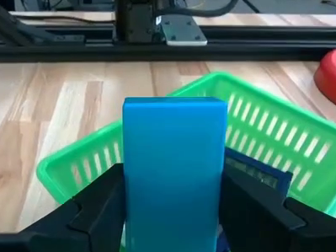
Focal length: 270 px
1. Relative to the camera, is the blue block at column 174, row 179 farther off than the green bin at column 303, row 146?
no
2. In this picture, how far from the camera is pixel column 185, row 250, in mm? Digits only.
107
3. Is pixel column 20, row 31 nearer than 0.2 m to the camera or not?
no
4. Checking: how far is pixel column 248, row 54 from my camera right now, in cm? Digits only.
35.9
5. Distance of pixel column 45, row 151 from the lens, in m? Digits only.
0.214
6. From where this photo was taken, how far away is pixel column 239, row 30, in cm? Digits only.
38.9
